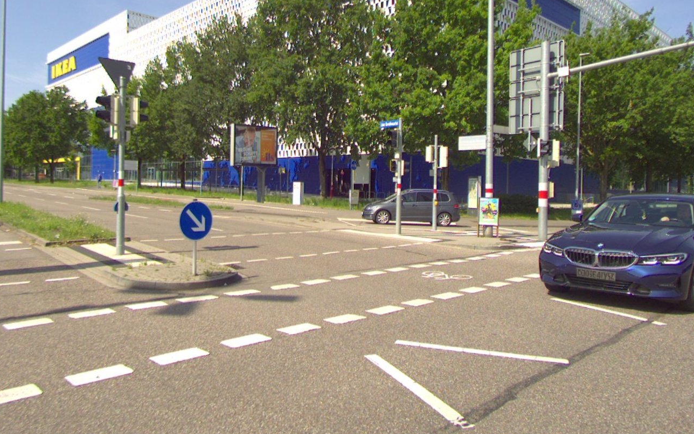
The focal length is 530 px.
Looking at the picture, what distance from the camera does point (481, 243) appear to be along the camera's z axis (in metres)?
13.9

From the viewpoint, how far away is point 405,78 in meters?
33.3

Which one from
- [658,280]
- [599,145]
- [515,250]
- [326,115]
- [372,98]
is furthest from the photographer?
[326,115]

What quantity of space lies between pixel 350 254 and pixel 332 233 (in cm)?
493

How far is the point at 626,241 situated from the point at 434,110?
950 inches

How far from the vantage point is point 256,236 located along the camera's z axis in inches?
585

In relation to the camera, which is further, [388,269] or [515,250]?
[515,250]

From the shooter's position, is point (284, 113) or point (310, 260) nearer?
point (310, 260)

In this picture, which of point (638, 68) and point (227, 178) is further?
point (227, 178)

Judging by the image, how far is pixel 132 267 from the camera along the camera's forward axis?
8.40 metres

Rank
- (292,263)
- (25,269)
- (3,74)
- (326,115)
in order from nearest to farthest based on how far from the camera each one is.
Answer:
(25,269) → (292,263) → (3,74) → (326,115)

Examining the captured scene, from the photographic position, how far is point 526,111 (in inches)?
747

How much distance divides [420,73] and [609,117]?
1352cm

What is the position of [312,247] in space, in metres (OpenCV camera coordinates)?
(-0.84, 0.70, 12.83)

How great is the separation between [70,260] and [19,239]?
12.9 feet

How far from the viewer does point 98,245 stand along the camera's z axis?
38.2 ft

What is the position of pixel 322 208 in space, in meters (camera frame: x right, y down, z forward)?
(-1.56, -0.52, 33.12)

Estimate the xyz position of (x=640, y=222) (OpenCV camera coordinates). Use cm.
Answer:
(404, 6, 795)

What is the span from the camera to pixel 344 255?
11514 mm

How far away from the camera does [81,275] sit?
834 centimetres

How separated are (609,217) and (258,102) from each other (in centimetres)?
3572

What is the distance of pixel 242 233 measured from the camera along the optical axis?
50.8 feet

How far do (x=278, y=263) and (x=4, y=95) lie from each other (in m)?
18.0
